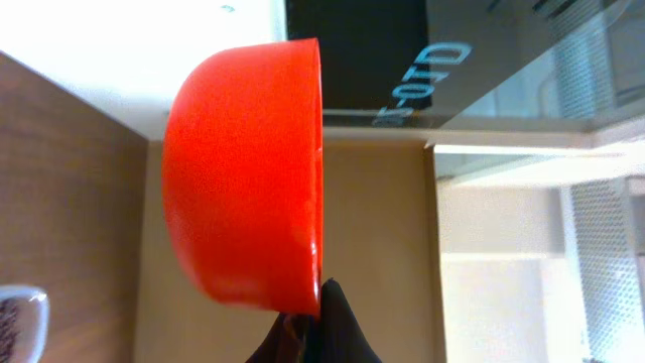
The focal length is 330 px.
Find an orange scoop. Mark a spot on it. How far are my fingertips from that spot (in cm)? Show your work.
Where the fingertips would meet: pixel (320, 298), depth: about 9.5 cm
Orange scoop: pixel (243, 142), depth: about 6.9 cm
Ahead = object depth - fingertip depth = 6.9 - 9.5 = -2.6 cm
Right of the fingertips: about -1.6 cm
Down from the fingertips: about -4.2 cm
Straight-line distance = sqrt(ahead^2 + right^2 + down^2) = sqrt((-2.6)^2 + (-1.6)^2 + (-4.2)^2) = 5.2 cm
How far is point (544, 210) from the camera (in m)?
1.69
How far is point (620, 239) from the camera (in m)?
1.42
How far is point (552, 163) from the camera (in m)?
1.18
